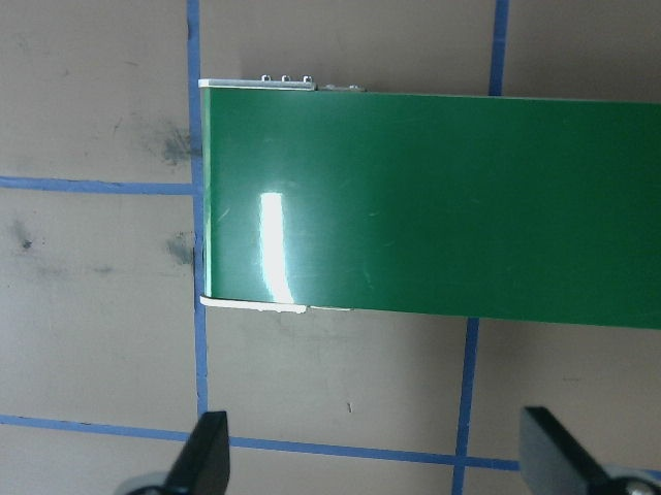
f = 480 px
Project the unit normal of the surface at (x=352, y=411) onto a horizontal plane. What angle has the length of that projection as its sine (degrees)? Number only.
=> 0
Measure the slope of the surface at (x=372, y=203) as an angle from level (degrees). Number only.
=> 1
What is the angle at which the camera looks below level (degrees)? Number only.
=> 77
